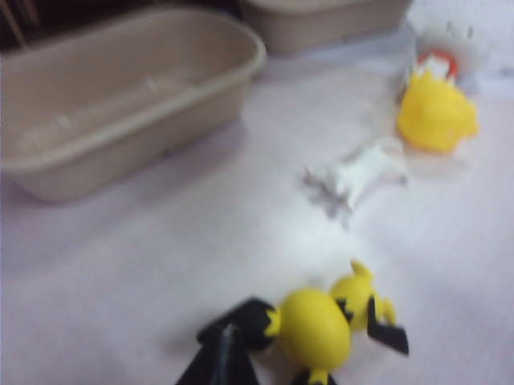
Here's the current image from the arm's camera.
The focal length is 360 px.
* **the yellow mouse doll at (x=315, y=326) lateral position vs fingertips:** right 3 centimetres
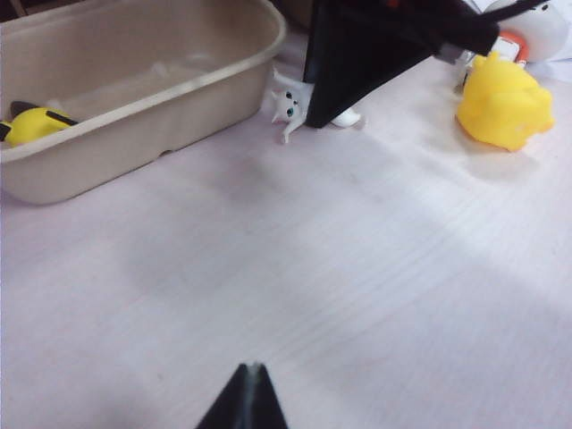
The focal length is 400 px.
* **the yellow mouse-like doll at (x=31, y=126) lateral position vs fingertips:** left 12 centimetres
